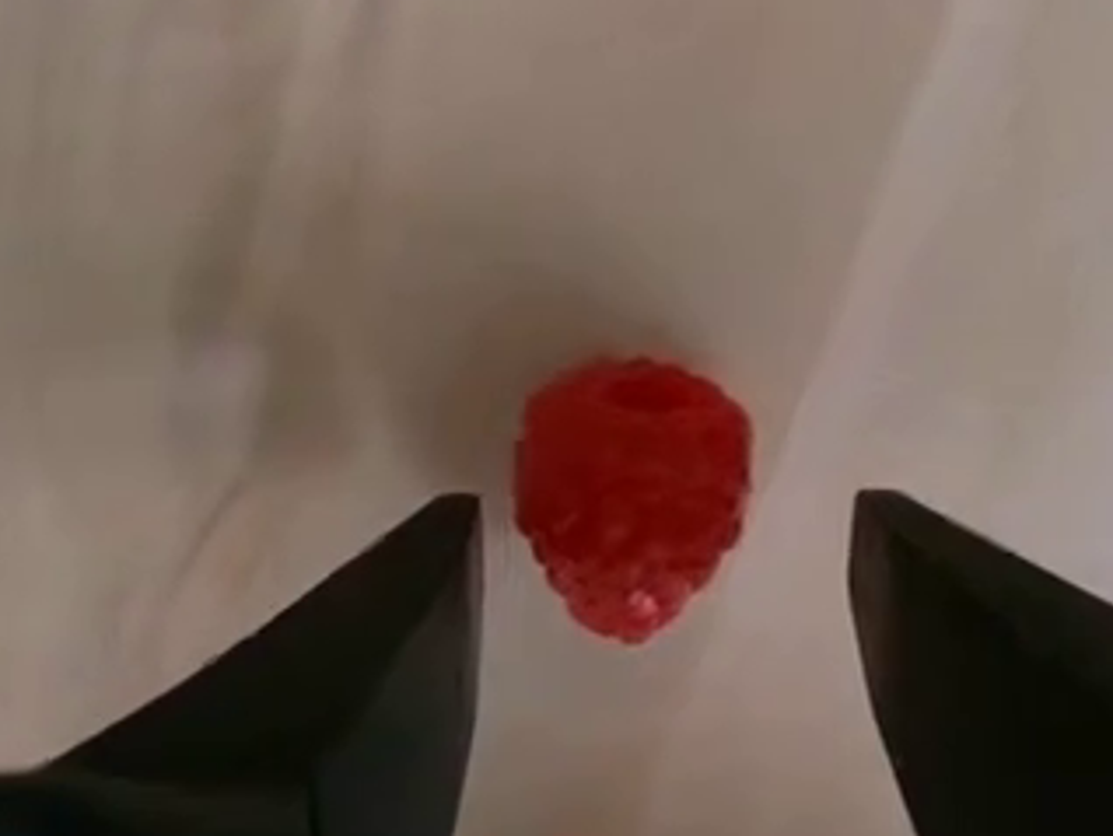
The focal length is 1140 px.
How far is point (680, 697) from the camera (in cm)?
13.1
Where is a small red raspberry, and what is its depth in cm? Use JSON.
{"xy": [628, 491], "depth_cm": 10.8}
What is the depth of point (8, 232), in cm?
11.1
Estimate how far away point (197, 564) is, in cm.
12.2
